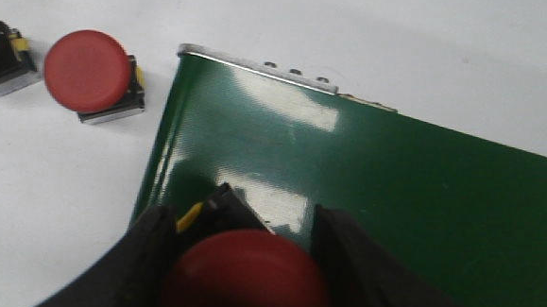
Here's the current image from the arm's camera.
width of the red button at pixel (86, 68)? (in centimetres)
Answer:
3.9 cm.
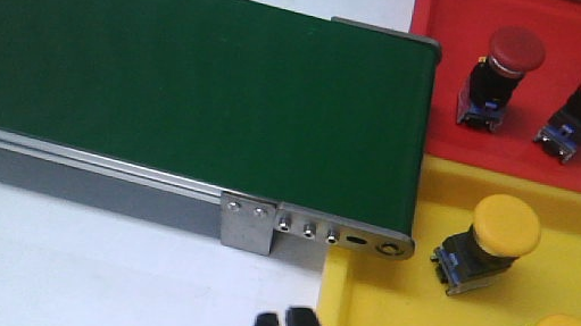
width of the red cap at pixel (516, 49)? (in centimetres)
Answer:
3.7 cm.
